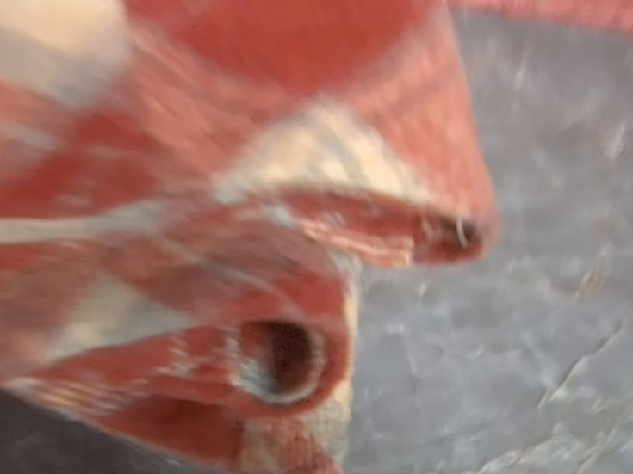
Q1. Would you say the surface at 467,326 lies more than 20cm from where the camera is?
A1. yes

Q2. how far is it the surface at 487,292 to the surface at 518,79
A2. 12.9cm

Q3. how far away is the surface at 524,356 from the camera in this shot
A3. 24.1cm

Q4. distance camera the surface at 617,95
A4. 34.8cm

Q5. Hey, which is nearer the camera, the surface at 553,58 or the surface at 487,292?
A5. the surface at 487,292

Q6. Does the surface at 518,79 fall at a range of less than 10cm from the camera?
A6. no

